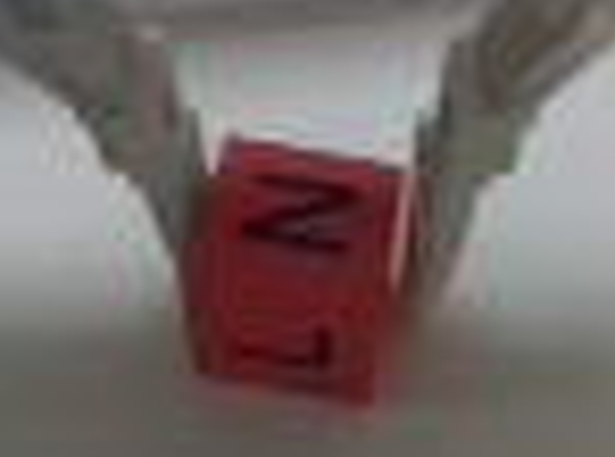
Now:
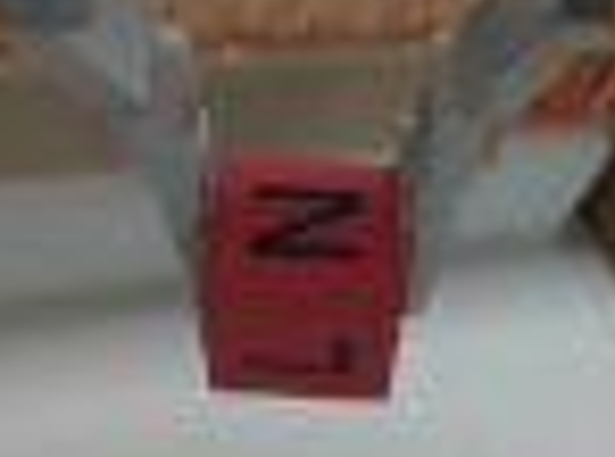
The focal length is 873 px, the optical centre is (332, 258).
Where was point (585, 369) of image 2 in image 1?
out of view
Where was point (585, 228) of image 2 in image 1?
out of view
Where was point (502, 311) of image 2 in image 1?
out of view
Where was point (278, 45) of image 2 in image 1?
out of view
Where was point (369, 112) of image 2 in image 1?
out of view
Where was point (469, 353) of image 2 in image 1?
out of view
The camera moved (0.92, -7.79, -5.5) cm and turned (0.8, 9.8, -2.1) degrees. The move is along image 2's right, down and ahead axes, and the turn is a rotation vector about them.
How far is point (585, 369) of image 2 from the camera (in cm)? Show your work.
Match in image 1: out of view, so can't triangulate
Depth by eye ≈ 31.2 cm
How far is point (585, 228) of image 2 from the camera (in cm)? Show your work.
Match in image 1: out of view, so can't triangulate
Depth by eye ≈ 35.5 cm
